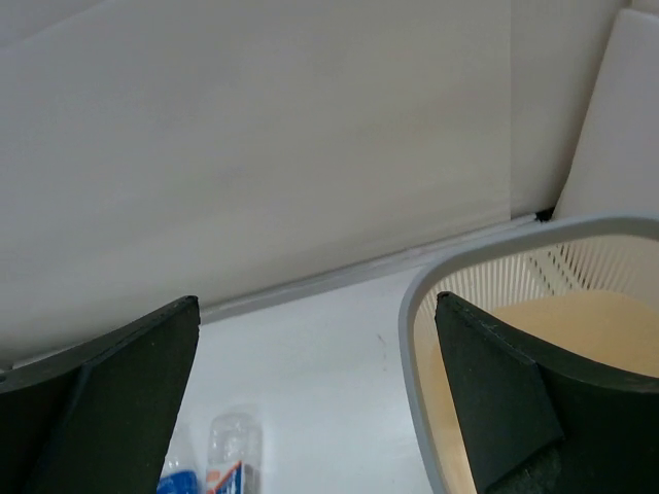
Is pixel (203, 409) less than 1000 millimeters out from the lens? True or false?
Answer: True.
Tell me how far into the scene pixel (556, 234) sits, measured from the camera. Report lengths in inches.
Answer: The depth is 13.5 inches.
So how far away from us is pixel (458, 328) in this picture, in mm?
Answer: It's about 123 millimeters away.
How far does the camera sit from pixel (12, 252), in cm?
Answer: It's about 65.9 centimeters away.
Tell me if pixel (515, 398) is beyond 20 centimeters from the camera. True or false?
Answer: False.
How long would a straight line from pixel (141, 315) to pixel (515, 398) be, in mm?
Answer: Approximately 863 millimeters.
